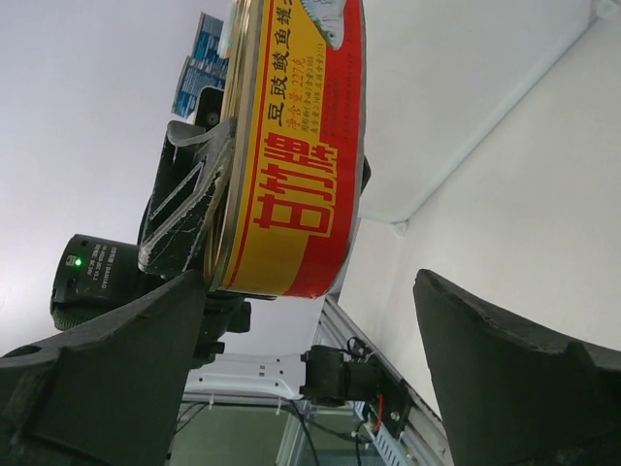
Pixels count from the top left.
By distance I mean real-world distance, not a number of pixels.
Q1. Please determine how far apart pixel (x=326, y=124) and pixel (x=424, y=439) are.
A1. 0.531 m

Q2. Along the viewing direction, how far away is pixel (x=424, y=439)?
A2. 0.519 m

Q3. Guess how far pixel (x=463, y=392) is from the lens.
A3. 0.100 m

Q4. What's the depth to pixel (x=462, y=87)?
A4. 0.461 m

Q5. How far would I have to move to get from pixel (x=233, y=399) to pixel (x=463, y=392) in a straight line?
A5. 0.881 m

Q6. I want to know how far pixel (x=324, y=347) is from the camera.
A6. 0.621 m

